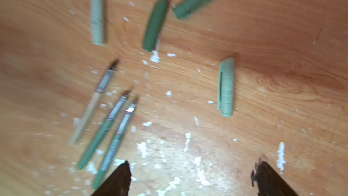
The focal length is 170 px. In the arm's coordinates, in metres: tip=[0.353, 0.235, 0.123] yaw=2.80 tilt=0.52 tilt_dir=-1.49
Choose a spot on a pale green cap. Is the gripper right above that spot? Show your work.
Pale green cap: pixel (227, 87)
Where the gripper would land: (211, 120)
Offset right in the image ≈ 0.017 m
Offset up in the image ≈ 0.038 m
Image right, in the arm's axes = (cos(yaw), sin(yaw)) = (cos(2.80), sin(2.80)) = (-0.942, 0.335)
Image up, in the arm's axes = (-sin(yaw), cos(yaw)) = (-0.335, -0.942)
Move = offset right × image right + offset up × image up = 0.017 × (-0.942, 0.335) + 0.038 × (-0.335, -0.942) = (-0.029, -0.030) m
Goal = tip + move = (0.353, 0.235) + (-0.029, -0.030) = (0.324, 0.205) m
Length of the move = √((-0.029)² + (-0.030)²) = 0.042 m
Lined up (within 0.02 m)? 0.042 ≥ 0.02, so no
